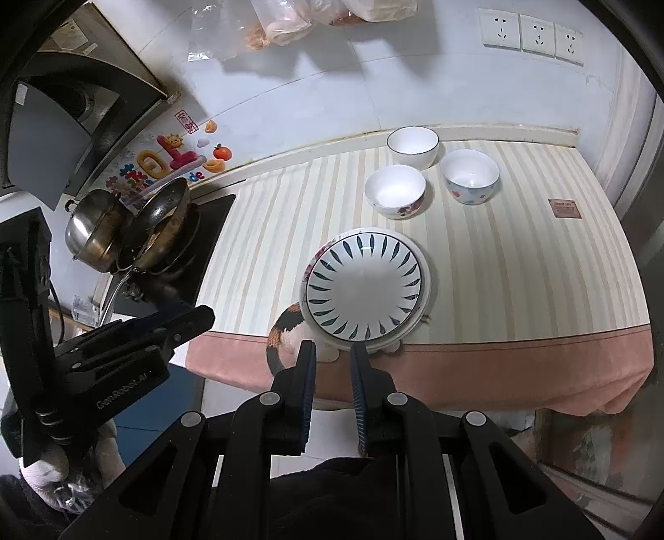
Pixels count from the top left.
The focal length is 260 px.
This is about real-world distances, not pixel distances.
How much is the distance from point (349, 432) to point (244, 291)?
84.3cm
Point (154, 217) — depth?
67.9cm
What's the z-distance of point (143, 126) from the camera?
44.9cm
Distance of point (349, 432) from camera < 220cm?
yes
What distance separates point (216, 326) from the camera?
50.8cm
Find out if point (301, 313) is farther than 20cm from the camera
yes
